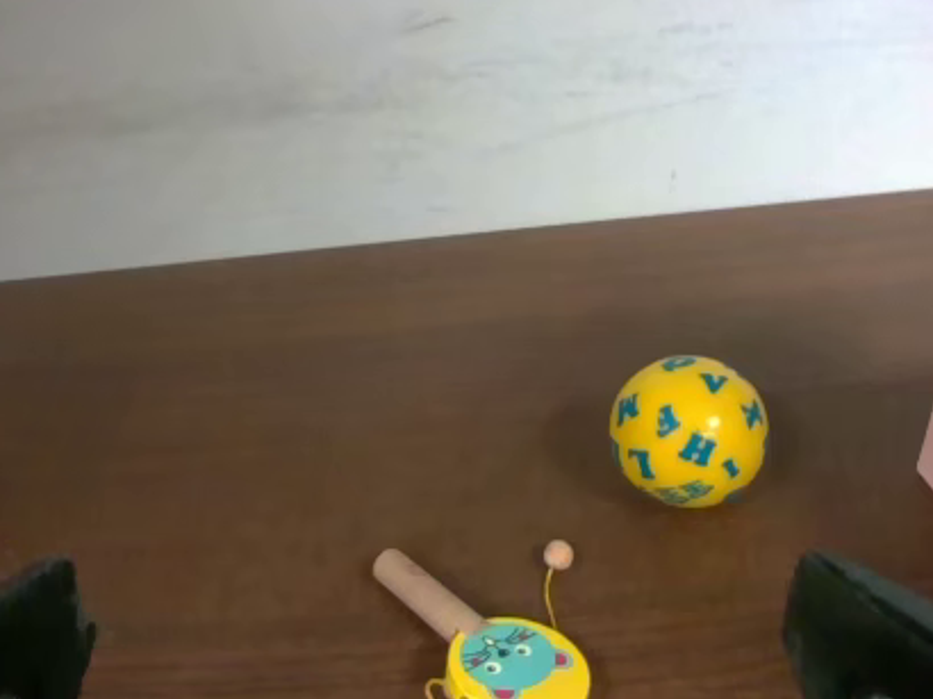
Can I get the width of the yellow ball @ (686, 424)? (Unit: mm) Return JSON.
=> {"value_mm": 67}
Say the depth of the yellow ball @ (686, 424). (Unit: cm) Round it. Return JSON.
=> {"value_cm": 31}
